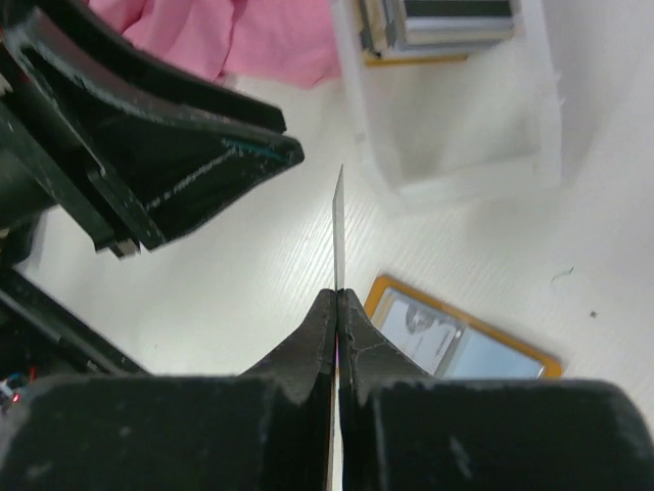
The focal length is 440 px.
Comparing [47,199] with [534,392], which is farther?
[47,199]

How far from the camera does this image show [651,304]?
11.97 inches

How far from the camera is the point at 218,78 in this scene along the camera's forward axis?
39.3 centimetres

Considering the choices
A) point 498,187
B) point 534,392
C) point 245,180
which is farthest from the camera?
point 498,187

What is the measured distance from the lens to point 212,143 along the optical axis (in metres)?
0.194

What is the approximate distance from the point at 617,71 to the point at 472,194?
5.03 inches

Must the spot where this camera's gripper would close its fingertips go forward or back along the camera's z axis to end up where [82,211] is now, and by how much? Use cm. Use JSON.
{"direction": "forward", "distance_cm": 3.1}

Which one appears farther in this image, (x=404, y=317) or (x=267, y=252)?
(x=267, y=252)

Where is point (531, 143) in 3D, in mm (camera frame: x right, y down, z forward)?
(151, -75, 319)

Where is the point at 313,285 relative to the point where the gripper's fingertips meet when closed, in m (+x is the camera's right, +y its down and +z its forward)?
(-0.015, 0.019, 0.249)

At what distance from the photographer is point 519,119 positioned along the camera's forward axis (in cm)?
31.9

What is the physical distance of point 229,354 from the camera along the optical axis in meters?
0.444

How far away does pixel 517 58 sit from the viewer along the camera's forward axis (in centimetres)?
31.7

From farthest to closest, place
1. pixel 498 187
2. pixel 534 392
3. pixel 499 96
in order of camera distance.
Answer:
pixel 499 96, pixel 498 187, pixel 534 392

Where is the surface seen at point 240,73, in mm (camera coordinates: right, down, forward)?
(-74, -149, 384)

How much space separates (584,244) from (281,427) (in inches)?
13.22

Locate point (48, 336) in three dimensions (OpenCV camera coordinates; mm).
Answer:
(-324, 106, 521)

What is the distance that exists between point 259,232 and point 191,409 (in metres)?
0.383

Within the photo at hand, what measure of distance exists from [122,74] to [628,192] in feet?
1.054

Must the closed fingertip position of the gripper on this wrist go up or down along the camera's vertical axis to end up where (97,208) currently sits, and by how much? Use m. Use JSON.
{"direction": "up", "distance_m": 0.033}

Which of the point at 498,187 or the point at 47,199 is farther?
the point at 498,187

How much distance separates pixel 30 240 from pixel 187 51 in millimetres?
308

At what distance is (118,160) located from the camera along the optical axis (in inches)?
6.95

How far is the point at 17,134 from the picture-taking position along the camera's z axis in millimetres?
154

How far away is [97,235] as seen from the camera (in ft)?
0.624

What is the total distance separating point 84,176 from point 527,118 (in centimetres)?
28.8

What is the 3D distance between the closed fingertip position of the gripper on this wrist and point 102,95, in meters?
0.107
